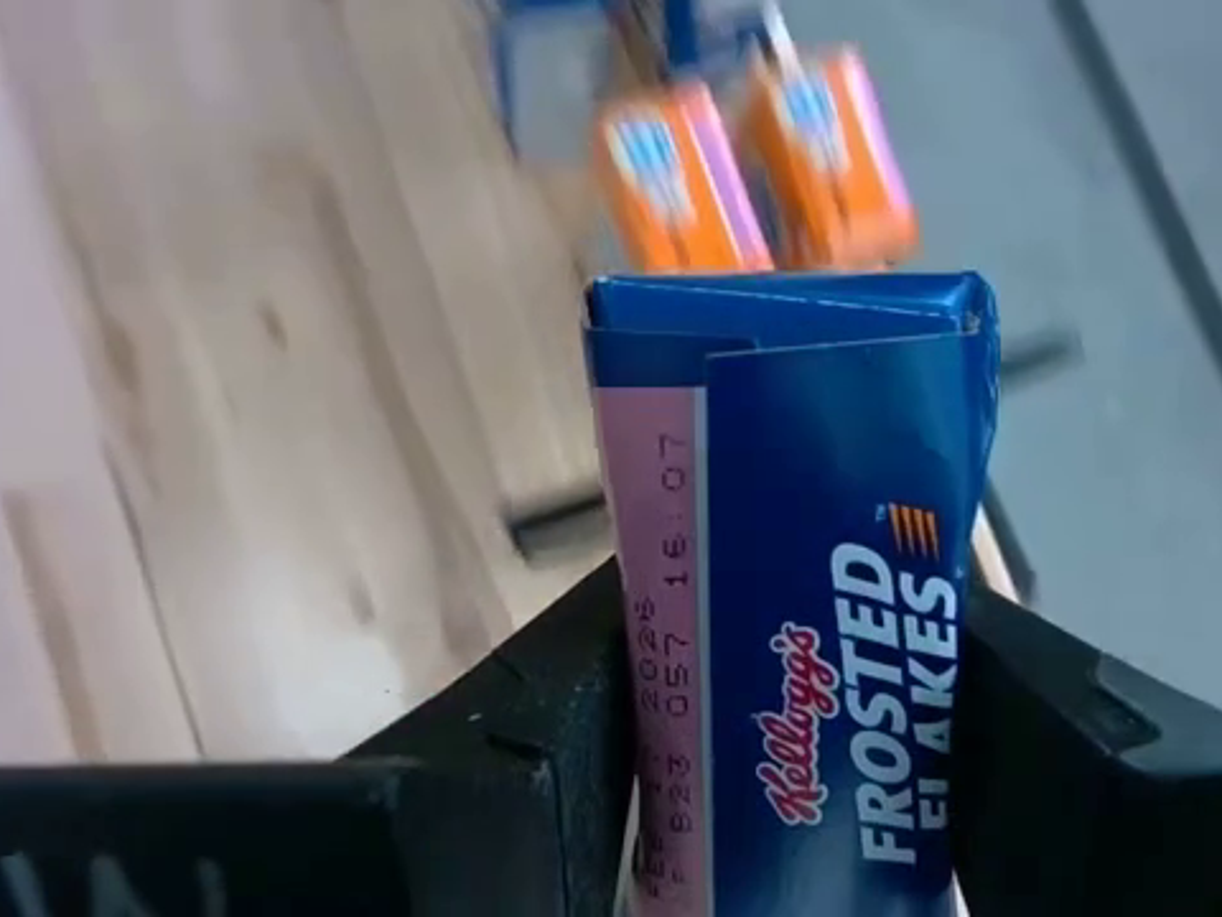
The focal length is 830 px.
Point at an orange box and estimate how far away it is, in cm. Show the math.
Location: (668, 169)
Edges: (611, 214), (736, 170)
Size in the image = sqrt((736 - 611)**2 + (214 - 170)**2) = 133 px
Real size ~ 4.4 cm
Depth = focal length * real size / size in the image = 830 * 4.4 / 133 = 27.5 cm
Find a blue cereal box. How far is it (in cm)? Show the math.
Location: (798, 385)
Edges: (627, 594), (963, 594)
Size in the image = 963 - 627 = 336 px
Real size ~ 3.0 cm
Depth = focal length * real size / size in the image = 830 * 3.0 / 336 = 7.4 cm
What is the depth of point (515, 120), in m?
0.352
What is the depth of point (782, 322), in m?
0.072
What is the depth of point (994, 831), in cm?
7.6
